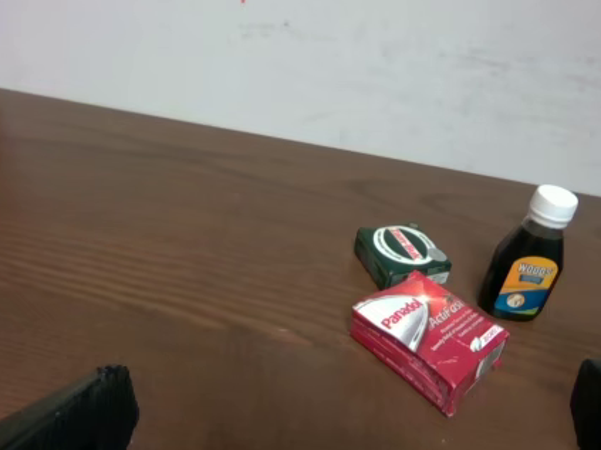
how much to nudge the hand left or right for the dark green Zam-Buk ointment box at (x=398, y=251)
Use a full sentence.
The off-center distance of the dark green Zam-Buk ointment box at (x=398, y=251) from the gripper centerline is 46 mm to the right.

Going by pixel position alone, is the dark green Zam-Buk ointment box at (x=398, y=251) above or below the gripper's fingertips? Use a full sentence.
In the picture, the dark green Zam-Buk ointment box at (x=398, y=251) is above the gripper's fingertips.

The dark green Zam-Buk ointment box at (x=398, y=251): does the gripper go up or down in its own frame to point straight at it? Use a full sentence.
In the gripper frame, pointing straight at the dark green Zam-Buk ointment box at (x=398, y=251) requires the gripper to move down.

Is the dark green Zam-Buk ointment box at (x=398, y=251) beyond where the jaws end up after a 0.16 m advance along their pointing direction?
yep

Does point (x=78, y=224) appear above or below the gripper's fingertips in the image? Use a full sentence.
Point (x=78, y=224) appears above the gripper's fingertips in the image.

